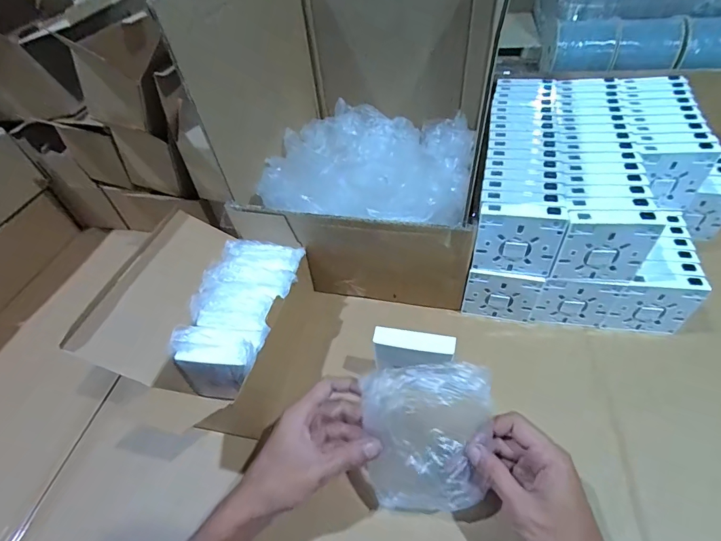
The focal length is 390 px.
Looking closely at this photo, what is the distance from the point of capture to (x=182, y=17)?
357mm

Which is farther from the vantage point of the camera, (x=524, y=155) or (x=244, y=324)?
(x=524, y=155)

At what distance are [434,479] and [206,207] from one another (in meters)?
0.499

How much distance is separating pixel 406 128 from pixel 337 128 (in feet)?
0.372

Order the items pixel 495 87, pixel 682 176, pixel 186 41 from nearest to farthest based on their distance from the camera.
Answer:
1. pixel 186 41
2. pixel 682 176
3. pixel 495 87

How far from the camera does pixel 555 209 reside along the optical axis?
15.84 inches

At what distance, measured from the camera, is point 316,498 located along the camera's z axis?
1.320 feet

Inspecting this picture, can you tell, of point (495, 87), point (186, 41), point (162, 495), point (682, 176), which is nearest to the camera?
point (186, 41)

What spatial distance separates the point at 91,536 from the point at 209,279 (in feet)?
0.893

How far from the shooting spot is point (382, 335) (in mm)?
419

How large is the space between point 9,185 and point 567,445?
0.823 meters

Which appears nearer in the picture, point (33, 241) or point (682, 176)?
point (682, 176)

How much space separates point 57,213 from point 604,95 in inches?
34.55

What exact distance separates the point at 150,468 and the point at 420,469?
287mm

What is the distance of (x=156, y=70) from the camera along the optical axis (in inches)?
17.63

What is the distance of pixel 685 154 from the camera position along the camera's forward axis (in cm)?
45.6

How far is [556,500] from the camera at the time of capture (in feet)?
0.991

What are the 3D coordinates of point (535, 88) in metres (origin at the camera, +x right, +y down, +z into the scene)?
(0.260, -0.270, 0.575)

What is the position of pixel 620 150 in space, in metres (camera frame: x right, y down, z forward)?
(0.310, -0.142, 0.462)

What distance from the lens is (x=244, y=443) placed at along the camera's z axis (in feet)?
1.432

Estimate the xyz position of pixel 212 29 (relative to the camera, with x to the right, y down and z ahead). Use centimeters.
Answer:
(-15.5, -25.2, 40.7)

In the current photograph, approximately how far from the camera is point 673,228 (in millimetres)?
493

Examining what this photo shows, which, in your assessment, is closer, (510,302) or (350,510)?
(350,510)
